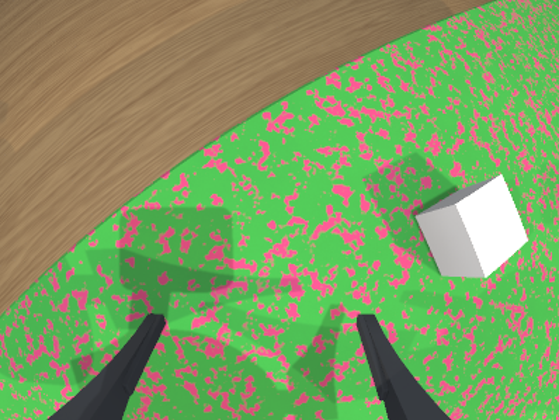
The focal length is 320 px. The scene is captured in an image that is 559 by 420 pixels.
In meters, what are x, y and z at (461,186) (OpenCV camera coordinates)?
(0.096, -0.014, 0.147)

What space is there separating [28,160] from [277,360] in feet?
3.480

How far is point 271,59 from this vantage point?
0.913m

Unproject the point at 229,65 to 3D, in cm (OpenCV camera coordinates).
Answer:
(-15.4, -44.5, 89.6)

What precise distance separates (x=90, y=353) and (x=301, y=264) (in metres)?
0.105

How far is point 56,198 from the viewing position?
2.546 feet

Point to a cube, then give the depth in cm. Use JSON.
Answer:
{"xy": [474, 229], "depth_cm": 10.9}

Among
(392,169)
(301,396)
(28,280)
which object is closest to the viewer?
(301,396)

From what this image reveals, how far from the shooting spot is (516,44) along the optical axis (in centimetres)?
17.7

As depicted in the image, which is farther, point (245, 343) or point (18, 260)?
point (18, 260)

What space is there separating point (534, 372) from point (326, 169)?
0.609ft

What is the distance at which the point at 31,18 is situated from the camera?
2.840ft

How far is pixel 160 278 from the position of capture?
0.125m

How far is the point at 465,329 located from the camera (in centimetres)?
13.5

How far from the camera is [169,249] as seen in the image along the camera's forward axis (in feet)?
0.419

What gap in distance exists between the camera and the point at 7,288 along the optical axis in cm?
71.0

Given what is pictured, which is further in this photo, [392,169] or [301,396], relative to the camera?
[392,169]

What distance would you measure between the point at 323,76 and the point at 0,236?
1094 millimetres
